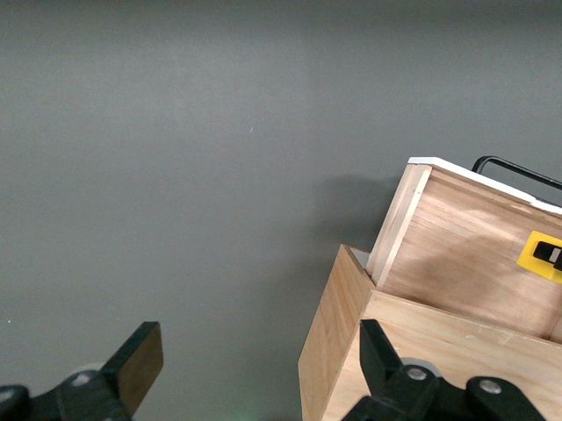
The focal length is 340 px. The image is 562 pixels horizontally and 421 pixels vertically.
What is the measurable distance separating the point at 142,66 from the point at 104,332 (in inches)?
19.50

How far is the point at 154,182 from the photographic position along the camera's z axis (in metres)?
0.59

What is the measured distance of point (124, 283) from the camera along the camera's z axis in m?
0.63

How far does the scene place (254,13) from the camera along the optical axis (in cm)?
53.6

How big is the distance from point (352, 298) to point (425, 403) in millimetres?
386

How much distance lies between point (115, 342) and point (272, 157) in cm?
46.9

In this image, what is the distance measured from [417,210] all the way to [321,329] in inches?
9.83

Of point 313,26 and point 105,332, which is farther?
point 105,332

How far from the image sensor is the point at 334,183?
59.6 cm

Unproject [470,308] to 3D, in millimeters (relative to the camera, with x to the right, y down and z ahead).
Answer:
(280, 142, 508)

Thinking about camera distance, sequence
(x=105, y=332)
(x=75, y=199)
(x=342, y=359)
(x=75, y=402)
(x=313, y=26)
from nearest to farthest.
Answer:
(x=75, y=402) < (x=342, y=359) < (x=313, y=26) < (x=75, y=199) < (x=105, y=332)

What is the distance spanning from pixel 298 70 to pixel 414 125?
0.710 ft

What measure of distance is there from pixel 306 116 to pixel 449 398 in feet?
1.70

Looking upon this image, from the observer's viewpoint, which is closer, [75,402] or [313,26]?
[75,402]

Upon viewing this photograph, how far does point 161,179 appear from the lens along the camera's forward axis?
589 mm

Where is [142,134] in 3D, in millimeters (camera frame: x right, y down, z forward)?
(-238, -135, 572)

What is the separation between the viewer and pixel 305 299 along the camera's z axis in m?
0.64

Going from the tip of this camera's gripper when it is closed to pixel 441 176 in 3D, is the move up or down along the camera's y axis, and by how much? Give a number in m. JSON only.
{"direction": "up", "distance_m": 0.112}

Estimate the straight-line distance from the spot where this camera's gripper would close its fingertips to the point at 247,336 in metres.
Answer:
0.53

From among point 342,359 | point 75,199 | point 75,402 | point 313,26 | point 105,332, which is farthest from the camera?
point 105,332

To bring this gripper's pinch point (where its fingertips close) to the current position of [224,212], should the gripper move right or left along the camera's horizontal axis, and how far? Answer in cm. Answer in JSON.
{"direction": "left", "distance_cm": 9.5}

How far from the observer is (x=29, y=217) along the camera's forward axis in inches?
23.65

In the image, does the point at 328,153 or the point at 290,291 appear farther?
the point at 290,291

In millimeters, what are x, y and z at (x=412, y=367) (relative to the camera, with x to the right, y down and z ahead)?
(43, 51, 112)

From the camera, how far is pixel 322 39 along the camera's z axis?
545mm

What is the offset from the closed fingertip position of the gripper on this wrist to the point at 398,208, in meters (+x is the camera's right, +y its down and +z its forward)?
(0.165, -0.070, 0.295)

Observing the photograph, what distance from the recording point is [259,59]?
1.804 ft
